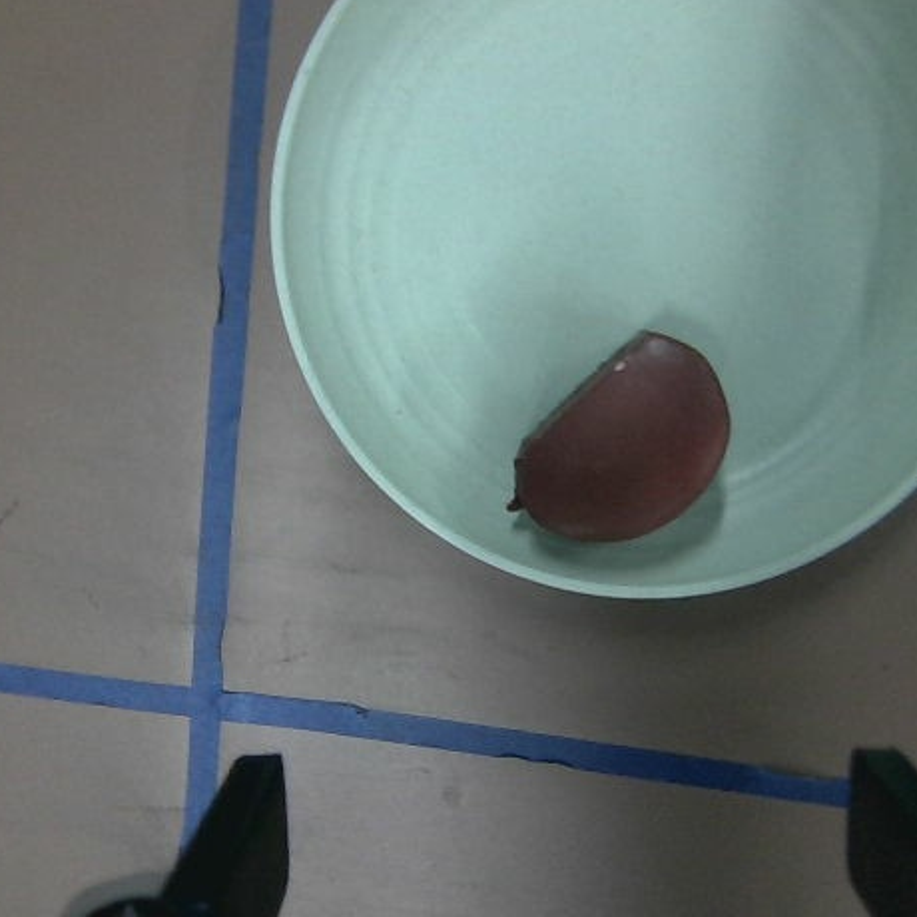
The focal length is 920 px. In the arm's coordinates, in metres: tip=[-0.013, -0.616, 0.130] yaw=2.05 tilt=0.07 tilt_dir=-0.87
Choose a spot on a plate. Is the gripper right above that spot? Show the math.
Plate: at (760, 160)
Where the gripper would land: (559, 580)
Gap right in the image ~ 0.055 m
Gap up in the image ~ 0.123 m
Image right, in the arm's axes = (cos(yaw), sin(yaw)) = (cos(2.05), sin(2.05)) = (-0.461, 0.887)
Image up, in the arm's axes = (-sin(yaw), cos(yaw)) = (-0.887, -0.461)
Move = gap right * image right + gap up * image up = 0.055 * (-0.461, 0.887) + 0.123 * (-0.887, -0.461) = (-0.134, -0.008) m
Goal = tip + move = (-0.013, -0.616) + (-0.134, -0.008) = (-0.147, -0.624) m
Length of the move = sqrt((-0.134)**2 + (-0.008)**2) = 0.134 m
Lined up (within 0.02 m)? 0.134 >= 0.02, so no
